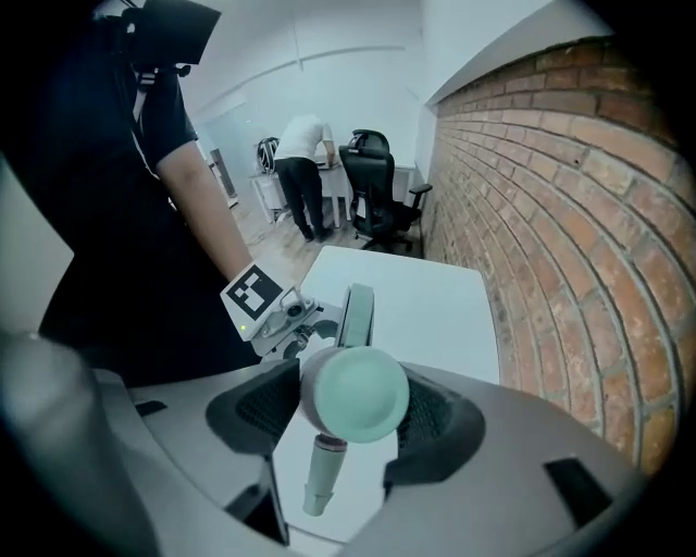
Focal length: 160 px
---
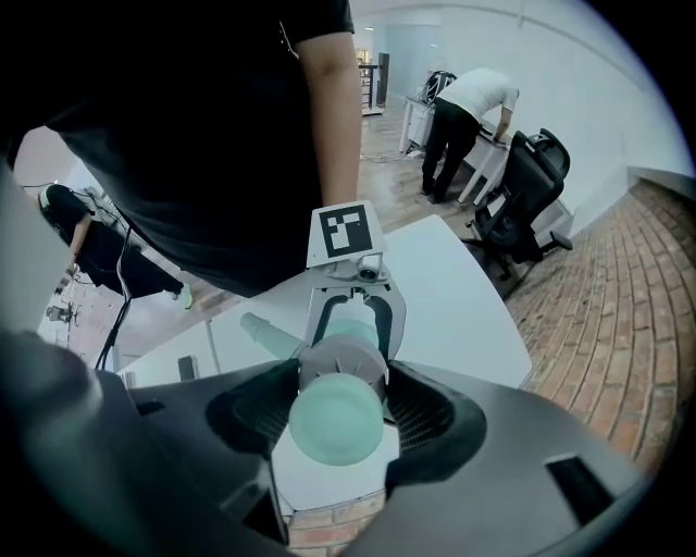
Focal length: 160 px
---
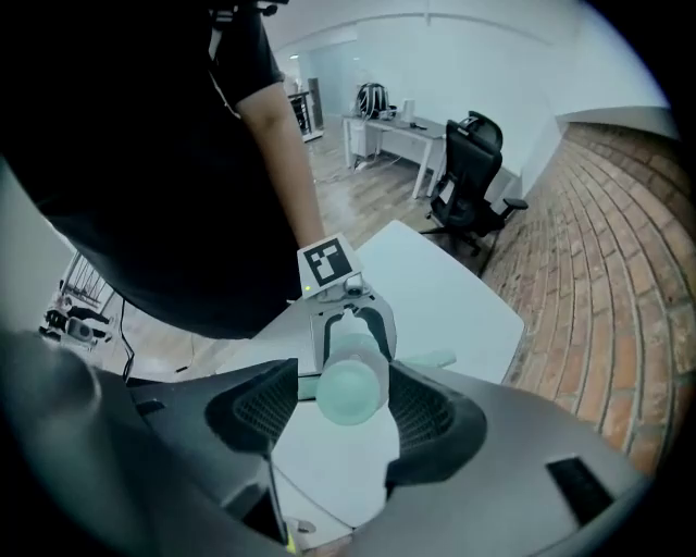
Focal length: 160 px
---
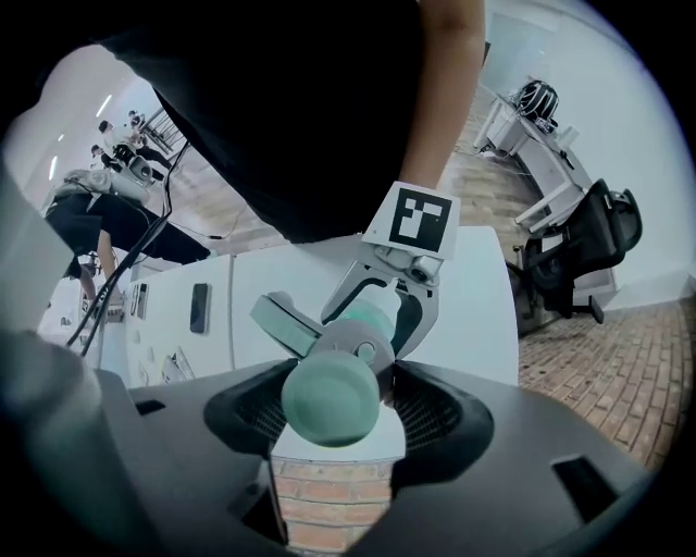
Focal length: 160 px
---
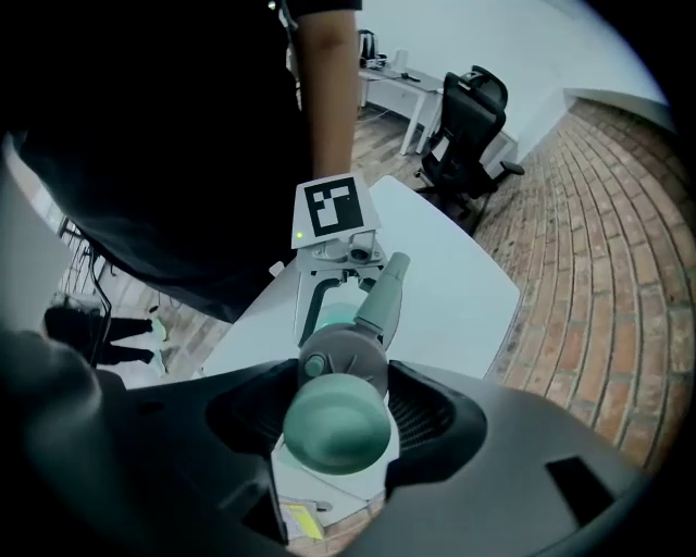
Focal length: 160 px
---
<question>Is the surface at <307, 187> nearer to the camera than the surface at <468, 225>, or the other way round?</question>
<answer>surface at <307, 187></answer>
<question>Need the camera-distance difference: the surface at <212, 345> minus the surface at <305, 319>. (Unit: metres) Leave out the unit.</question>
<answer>0.864</answer>
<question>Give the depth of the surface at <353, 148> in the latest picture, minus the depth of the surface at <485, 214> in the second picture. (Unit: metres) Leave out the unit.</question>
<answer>0.597</answer>
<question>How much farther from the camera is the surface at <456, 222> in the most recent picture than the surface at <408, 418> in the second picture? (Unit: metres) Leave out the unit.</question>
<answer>1.212</answer>
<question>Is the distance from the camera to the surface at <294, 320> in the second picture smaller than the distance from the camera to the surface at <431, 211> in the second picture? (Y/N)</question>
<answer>Y</answer>
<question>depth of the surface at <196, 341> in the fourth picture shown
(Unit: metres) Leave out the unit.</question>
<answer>0.388</answer>
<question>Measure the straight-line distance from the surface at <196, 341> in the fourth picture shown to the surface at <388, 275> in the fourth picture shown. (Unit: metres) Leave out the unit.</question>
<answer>0.576</answer>
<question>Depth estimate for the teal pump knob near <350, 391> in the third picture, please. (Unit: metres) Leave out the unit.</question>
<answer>0.087</answer>
